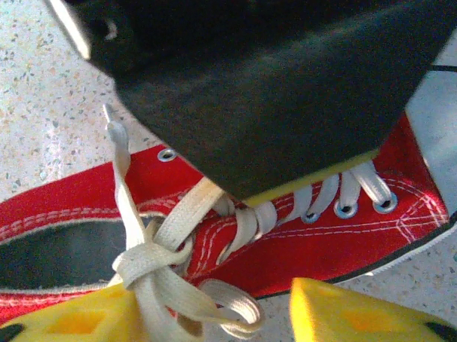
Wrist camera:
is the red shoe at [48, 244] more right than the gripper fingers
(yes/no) no
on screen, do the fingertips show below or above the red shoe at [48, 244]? In the image, the fingertips are below the red shoe at [48, 244].
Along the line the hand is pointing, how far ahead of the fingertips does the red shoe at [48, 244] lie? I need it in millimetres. 16 millimetres ahead.
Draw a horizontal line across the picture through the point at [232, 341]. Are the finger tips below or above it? The finger tips appear above the point at [232, 341] in the picture.
